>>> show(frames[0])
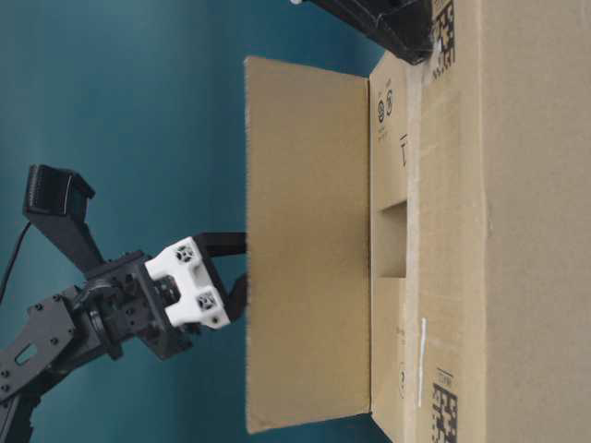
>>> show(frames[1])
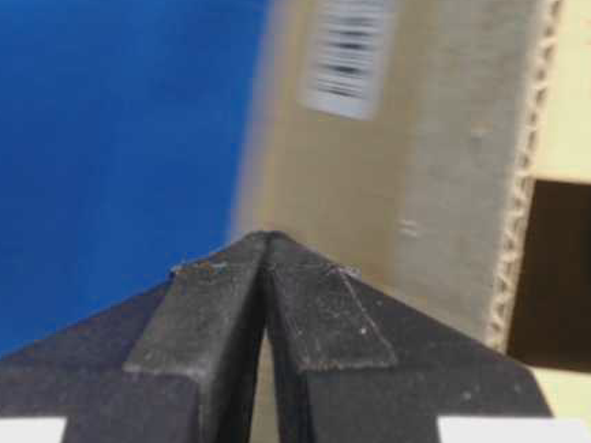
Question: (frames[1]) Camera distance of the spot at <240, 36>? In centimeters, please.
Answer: 31.6

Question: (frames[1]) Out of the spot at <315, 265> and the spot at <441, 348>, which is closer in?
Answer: spot at <441, 348>

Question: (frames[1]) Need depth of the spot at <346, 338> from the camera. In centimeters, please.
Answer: 9.2

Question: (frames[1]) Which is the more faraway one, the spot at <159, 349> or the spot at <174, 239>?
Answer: spot at <174, 239>

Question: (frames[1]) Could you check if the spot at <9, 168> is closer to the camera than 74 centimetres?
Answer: yes

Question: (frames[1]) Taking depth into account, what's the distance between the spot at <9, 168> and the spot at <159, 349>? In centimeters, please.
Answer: 25.0

